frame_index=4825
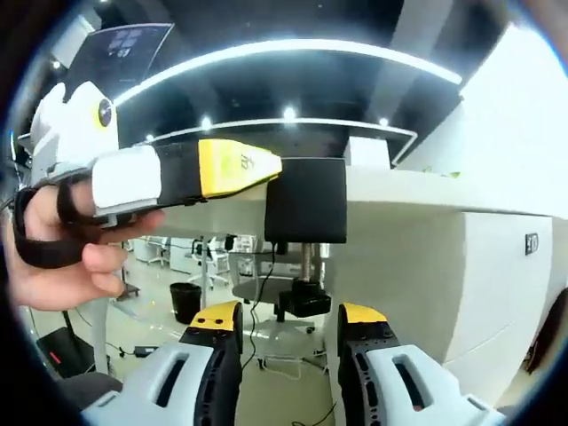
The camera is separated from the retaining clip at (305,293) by 12 cm.
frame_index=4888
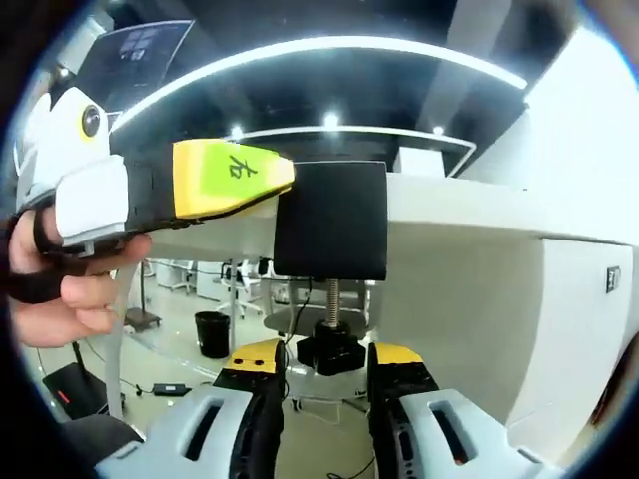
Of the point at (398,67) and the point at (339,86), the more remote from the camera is the point at (339,86).
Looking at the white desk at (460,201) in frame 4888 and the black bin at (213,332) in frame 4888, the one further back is the black bin.
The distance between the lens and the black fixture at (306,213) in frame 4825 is 11 cm.
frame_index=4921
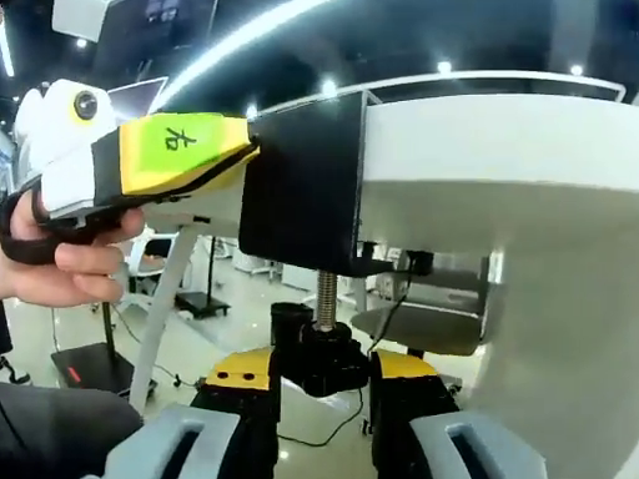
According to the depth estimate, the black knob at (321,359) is 10 cm from the camera.
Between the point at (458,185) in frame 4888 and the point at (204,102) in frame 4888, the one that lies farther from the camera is the point at (204,102) in frame 4888.
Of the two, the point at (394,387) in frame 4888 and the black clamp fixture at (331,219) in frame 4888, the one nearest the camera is the point at (394,387) in frame 4888.
